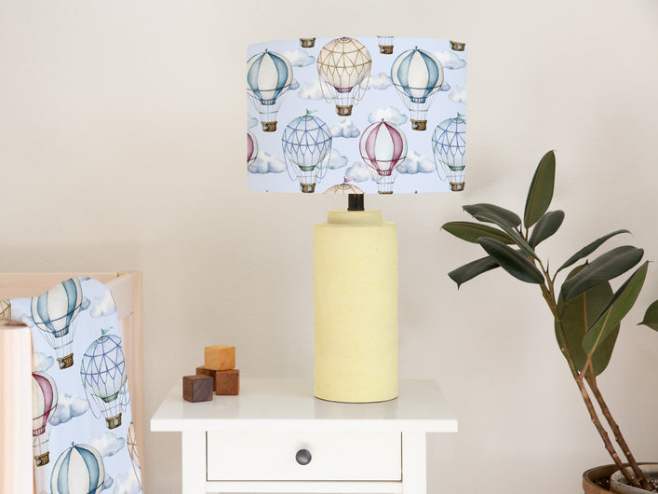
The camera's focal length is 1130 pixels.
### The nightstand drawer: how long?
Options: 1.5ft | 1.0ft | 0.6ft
1.0ft

